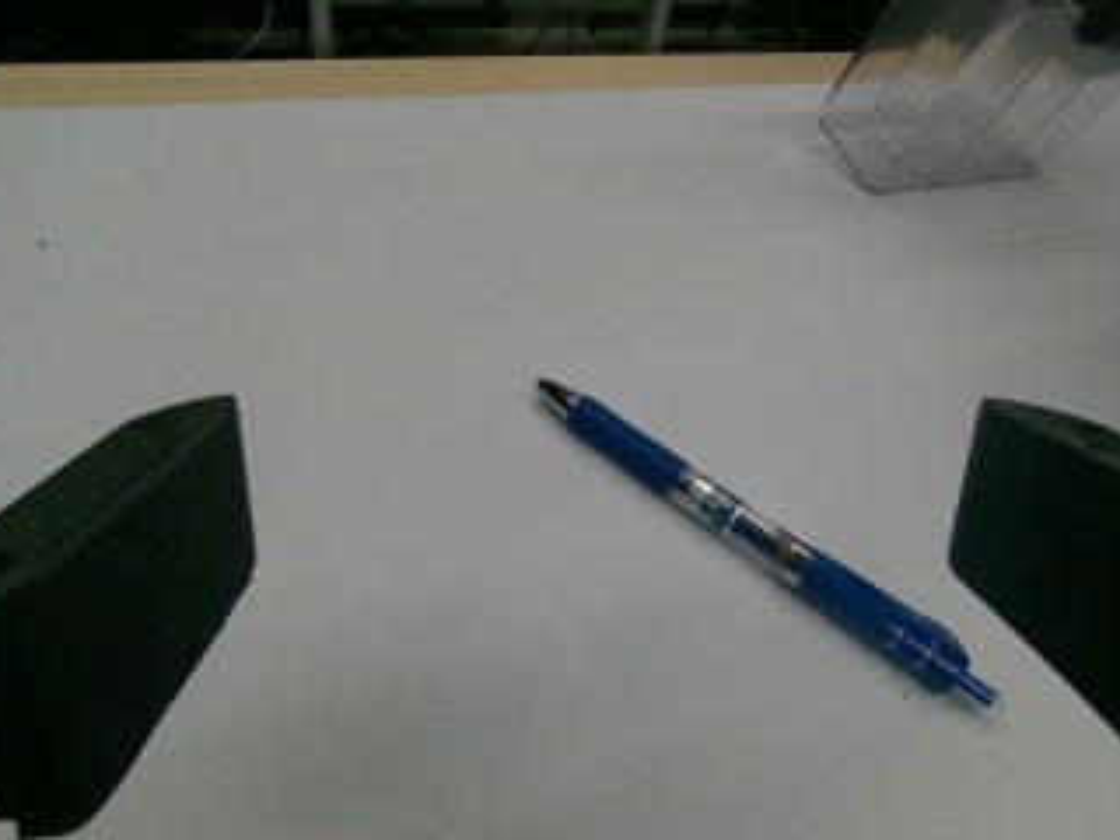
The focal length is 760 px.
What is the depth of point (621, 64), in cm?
50.0
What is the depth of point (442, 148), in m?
0.352
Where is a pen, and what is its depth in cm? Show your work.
Position in the image: (911, 638)
Edges: (550, 381), (996, 702)
Size in pixels = sqrt((996 - 550)**2 + (702 - 381)**2) = 550 px
Real size ~ 14.9 cm
Distance = focal length * real size / size in pixels = 760 * 14.9 / 550 = 20.6 cm
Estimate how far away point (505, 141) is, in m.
0.363
